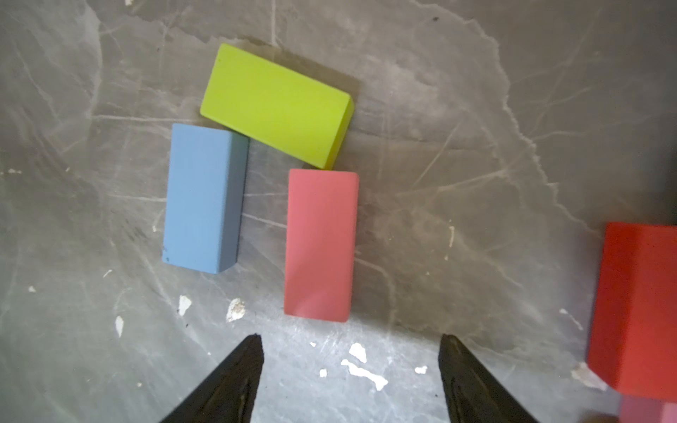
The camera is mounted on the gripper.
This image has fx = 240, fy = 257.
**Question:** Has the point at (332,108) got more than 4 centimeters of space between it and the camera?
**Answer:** yes

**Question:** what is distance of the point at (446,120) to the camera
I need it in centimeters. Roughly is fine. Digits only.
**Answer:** 10

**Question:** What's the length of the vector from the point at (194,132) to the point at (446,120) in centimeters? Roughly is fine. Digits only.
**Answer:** 11

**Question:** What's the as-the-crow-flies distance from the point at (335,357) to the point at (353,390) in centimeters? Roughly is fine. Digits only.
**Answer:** 2

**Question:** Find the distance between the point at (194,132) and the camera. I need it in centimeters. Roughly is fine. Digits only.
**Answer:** 10

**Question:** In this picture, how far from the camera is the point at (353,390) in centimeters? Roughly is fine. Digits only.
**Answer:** 12

